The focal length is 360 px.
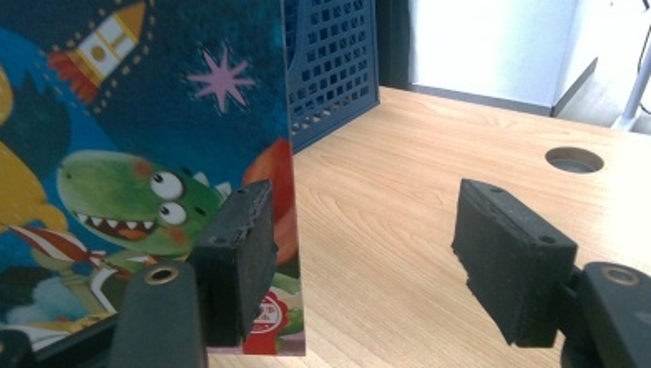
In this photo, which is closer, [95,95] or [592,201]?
[95,95]

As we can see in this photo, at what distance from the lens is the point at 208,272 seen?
6.8cm

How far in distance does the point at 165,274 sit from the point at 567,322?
7.5cm

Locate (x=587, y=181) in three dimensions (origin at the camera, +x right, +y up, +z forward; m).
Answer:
(0.239, 0.002, 0.322)

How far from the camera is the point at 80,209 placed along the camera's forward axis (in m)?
0.142

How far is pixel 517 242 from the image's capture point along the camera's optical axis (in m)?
0.068

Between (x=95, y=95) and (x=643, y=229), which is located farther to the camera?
(x=643, y=229)

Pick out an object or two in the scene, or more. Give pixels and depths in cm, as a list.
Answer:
- file holder [332,62]: 43.2 cm

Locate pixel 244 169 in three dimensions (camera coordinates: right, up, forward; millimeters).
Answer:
(-26, 5, 116)

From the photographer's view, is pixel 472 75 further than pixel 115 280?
Yes

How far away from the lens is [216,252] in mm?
67

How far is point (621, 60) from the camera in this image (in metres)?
1.982

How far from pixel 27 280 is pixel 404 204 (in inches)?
10.48

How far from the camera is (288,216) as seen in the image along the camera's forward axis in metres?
0.120

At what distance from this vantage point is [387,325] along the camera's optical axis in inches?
9.16

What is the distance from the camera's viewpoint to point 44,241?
14.7cm

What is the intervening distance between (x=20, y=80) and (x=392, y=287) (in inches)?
8.99

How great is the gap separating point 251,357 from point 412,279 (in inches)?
4.78
